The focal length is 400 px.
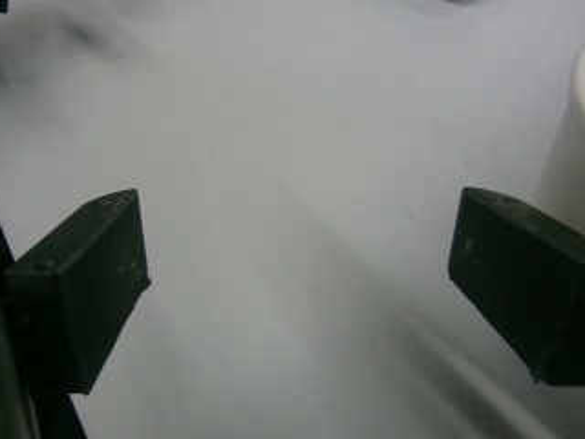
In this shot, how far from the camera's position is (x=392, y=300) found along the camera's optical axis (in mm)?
148

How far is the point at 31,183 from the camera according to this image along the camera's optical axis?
23.2cm

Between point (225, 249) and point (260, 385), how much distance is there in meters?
0.06

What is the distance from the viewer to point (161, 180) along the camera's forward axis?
209 millimetres

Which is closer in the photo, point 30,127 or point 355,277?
point 355,277

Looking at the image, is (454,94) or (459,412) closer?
(459,412)

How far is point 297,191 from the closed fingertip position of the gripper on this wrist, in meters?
0.07

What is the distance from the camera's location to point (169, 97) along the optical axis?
24.6 centimetres

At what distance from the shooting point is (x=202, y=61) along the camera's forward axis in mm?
258

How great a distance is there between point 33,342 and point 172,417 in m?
0.09

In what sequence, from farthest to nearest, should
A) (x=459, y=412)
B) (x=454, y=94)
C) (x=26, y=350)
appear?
(x=454, y=94) → (x=459, y=412) → (x=26, y=350)

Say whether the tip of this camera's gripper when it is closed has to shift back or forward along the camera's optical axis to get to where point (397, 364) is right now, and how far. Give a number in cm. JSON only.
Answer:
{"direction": "forward", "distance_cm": 2.3}

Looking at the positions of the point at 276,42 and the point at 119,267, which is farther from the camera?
the point at 276,42

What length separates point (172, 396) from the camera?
14.6 cm

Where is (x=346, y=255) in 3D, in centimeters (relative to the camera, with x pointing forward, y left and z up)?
(16.2, -2.1, -1.4)

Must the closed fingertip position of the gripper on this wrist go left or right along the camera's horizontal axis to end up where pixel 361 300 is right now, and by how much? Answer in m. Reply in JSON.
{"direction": "right", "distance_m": 0.023}

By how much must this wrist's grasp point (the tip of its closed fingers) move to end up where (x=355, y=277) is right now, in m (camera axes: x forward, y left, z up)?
(0.043, -0.022, -0.016)

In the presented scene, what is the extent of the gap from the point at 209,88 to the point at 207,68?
21 mm

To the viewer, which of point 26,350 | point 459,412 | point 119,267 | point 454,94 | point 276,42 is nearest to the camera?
point 26,350

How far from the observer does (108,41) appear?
0.30m

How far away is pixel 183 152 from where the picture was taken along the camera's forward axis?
8.49 inches

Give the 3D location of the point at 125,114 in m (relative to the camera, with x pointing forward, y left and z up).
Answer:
(0.247, 0.107, 0.067)

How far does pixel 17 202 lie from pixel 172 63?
133 mm

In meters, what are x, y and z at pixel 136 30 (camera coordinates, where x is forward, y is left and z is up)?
(0.302, 0.122, 0.148)

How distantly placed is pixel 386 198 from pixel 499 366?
0.245ft

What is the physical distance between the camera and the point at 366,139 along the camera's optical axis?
19.2cm

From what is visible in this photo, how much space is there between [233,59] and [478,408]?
8.89 inches
